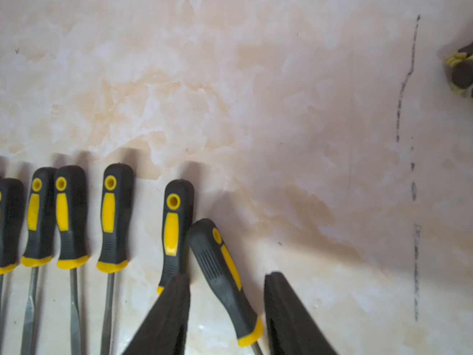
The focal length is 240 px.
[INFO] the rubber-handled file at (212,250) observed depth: 12.8 cm
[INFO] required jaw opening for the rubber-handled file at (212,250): 1.6 cm
